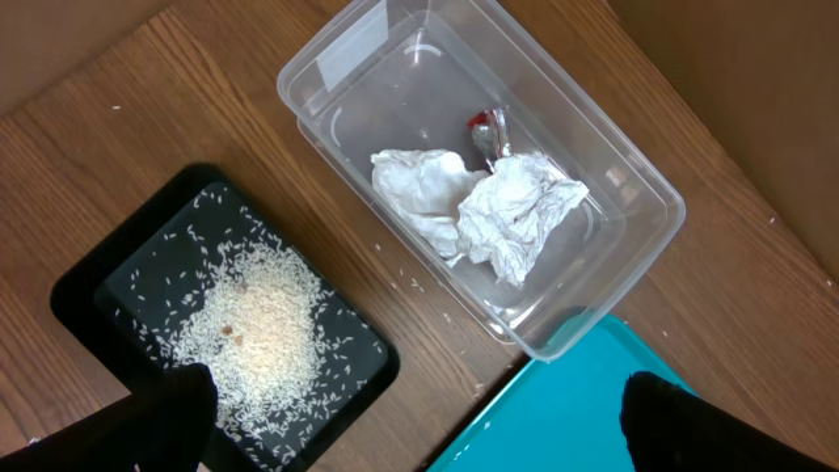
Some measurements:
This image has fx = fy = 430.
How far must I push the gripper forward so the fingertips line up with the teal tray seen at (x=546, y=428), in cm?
23.0
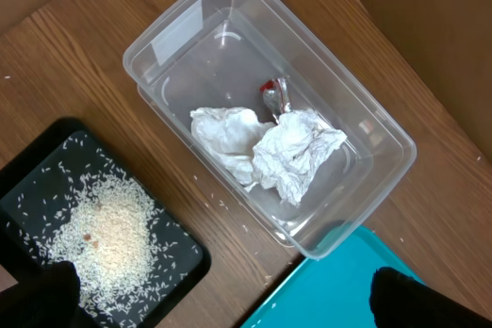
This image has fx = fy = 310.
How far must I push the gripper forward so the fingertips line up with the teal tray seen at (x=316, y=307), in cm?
23.0
